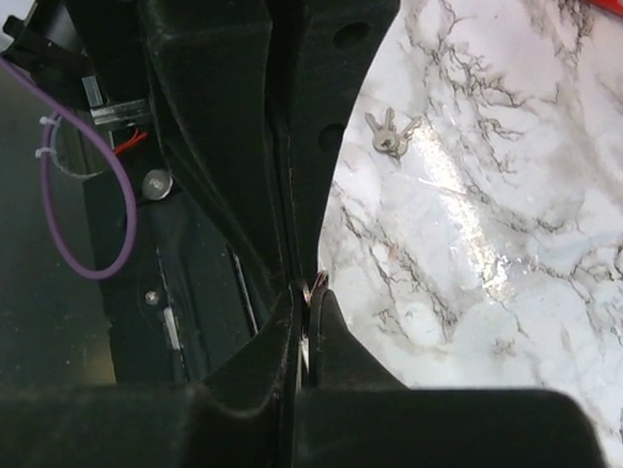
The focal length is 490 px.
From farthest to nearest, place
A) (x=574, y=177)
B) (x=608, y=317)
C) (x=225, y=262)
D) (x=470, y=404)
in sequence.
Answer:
1. (x=225, y=262)
2. (x=574, y=177)
3. (x=608, y=317)
4. (x=470, y=404)

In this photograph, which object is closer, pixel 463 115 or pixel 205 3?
pixel 205 3

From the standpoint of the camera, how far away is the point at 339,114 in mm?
122

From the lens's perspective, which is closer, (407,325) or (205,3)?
(205,3)

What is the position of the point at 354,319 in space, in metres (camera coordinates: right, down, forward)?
(0.033, 0.065, 0.369)

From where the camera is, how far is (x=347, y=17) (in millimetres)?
93

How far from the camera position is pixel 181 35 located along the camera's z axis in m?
0.08

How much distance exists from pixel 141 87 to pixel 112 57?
0.058 ft

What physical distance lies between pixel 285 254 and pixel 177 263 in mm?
294

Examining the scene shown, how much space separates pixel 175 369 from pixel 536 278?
0.944 ft

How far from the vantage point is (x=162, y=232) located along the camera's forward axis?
0.43m

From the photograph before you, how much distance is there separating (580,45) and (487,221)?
16.2cm

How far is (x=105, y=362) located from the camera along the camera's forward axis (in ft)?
1.36

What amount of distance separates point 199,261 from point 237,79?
1.099ft

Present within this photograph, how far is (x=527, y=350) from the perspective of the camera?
33.0 centimetres

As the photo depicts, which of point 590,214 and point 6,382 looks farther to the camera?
point 6,382

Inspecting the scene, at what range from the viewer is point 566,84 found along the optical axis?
36.7cm

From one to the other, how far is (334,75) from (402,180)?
0.28 meters

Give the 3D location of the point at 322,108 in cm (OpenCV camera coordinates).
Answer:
(0.3, -3.0, 11.7)

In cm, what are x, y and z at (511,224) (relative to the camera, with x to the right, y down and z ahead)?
(14.9, -0.7, 35.4)

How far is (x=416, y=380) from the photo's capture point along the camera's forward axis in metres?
0.35

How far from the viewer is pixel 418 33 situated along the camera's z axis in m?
0.41

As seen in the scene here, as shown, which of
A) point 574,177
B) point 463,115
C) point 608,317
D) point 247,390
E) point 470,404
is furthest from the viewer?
point 463,115
